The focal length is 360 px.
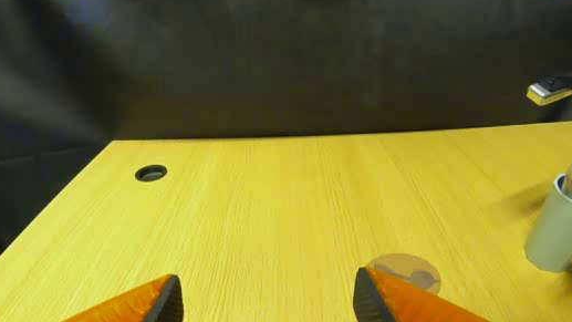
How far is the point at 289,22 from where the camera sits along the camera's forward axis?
53.7 centimetres

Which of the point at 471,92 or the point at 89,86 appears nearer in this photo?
the point at 89,86

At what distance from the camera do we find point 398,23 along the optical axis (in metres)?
0.556

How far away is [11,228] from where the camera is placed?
2.143 feet

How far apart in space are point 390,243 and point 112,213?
35.3 centimetres

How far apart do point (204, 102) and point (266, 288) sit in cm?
39.3

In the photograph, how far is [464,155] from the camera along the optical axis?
569 mm

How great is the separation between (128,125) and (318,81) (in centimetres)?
35.7

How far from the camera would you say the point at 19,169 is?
58.4cm

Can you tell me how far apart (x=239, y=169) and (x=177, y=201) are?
12.1 centimetres

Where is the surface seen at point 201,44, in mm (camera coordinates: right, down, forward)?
(-137, -213, 536)

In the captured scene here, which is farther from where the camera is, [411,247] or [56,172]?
[56,172]

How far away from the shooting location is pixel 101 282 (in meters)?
0.314

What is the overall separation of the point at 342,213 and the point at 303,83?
284 millimetres

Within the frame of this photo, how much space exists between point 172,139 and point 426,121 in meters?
0.499

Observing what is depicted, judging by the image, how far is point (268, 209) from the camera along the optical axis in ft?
1.484

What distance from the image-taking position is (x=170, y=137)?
632mm

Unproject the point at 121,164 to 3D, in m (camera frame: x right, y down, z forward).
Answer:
(-0.275, 0.012, 0.548)

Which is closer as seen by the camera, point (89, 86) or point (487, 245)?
point (487, 245)

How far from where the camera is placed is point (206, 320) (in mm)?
289

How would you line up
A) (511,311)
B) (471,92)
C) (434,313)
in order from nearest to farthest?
1. (434,313)
2. (511,311)
3. (471,92)

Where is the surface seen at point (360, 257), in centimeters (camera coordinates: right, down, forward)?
(7.9, 11.8, 36.1)

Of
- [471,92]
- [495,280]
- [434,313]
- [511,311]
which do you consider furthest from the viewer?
[471,92]
